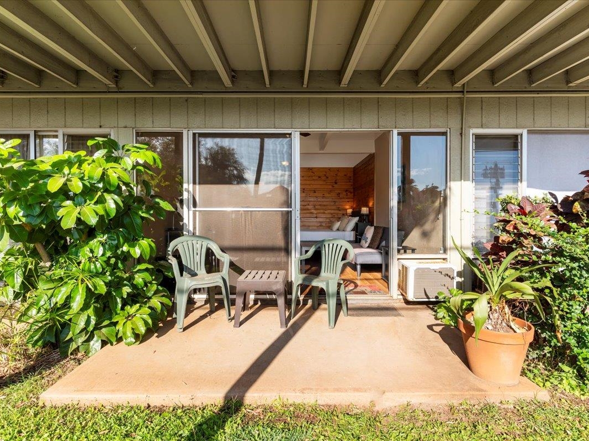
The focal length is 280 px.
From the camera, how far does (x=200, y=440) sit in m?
1.44

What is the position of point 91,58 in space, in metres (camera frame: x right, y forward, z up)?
(-2.00, 2.73, 1.60)

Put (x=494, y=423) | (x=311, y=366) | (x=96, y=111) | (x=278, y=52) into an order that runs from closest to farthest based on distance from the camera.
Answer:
1. (x=494, y=423)
2. (x=311, y=366)
3. (x=278, y=52)
4. (x=96, y=111)

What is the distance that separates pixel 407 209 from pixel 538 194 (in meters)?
1.60

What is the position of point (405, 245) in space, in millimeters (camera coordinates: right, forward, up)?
(1374, 3420, -304)

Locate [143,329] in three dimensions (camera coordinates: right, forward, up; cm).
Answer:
(-121, 223, -88)

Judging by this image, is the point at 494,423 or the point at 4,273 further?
the point at 4,273

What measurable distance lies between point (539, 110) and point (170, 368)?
15.5 feet

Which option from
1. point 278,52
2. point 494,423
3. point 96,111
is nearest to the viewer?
point 494,423

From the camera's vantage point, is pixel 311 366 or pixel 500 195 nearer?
pixel 311 366

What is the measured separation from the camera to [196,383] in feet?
6.01

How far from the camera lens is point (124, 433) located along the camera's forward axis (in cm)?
149

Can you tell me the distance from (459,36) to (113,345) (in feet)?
12.9

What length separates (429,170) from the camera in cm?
339

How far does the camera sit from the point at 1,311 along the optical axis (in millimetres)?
2076

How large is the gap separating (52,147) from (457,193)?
4958 millimetres

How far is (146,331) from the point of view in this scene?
2.47 metres

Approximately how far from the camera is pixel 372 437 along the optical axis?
146cm

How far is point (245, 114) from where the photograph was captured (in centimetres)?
332

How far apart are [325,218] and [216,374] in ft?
23.1

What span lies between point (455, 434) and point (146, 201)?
11.4 ft

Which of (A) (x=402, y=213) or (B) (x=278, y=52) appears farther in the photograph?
(A) (x=402, y=213)

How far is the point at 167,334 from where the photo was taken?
8.29 ft
